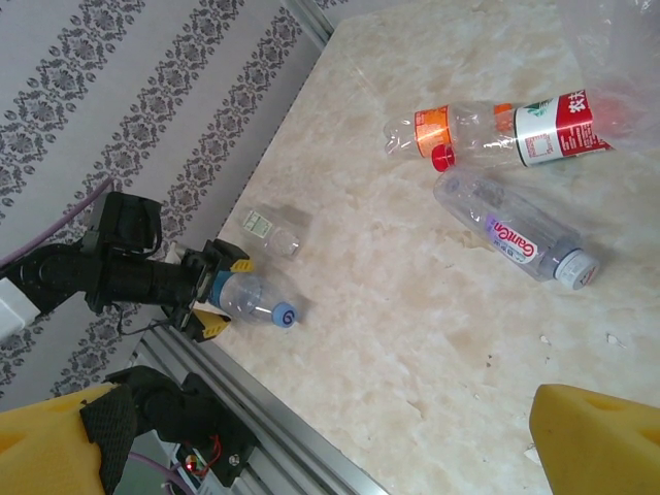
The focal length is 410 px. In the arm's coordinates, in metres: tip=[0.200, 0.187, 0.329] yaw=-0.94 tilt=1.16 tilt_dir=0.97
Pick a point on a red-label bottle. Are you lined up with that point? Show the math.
Red-label bottle: at (552, 126)
Spot straight below the gripper: (585, 484)
Gap right in the image: about 0.076 m (measured in the arm's xy plane; from this camera angle, the point appears left of the landing spot)
Gap up in the image: about 0.292 m
Image right, in the arm's axes = (cos(yaw), sin(yaw)) = (cos(-0.94), sin(-0.94)) = (0.590, -0.808)
Image up, in the arm's axes = (-sin(yaw), cos(yaw)) = (0.808, 0.590)
Move = gap right * image right + gap up * image up = 0.076 * (0.590, -0.808) + 0.292 * (0.808, 0.590) = (0.281, 0.111) m
Goal = tip + move = (0.200, 0.187) + (0.281, 0.111) = (0.481, 0.298) m
Length of the move = sqrt(0.281^2 + 0.111^2) = 0.302 m
Lined up (within 0.02 m)? 0.302 >= 0.02, so no
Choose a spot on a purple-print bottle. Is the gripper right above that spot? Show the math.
Purple-print bottle: at (516, 237)
Spot straight below the gripper: (585, 484)
Gap right in the image: about 0.014 m (measured in the arm's xy plane; from this camera angle, the point appears left of the landing spot)
Gap up in the image: about 0.193 m
Image right, in the arm's axes = (cos(yaw), sin(yaw)) = (cos(-0.94), sin(-0.94)) = (0.590, -0.808)
Image up, in the arm's axes = (-sin(yaw), cos(yaw)) = (0.808, 0.590)
Move = gap right * image right + gap up * image up = 0.014 * (0.590, -0.808) + 0.193 * (0.808, 0.590) = (0.164, 0.103) m
Goal = tip + move = (0.200, 0.187) + (0.164, 0.103) = (0.364, 0.290) m
Length of the move = sqrt(0.164^2 + 0.103^2) = 0.194 m
Lined up (within 0.02 m)? 0.194 >= 0.02, so no
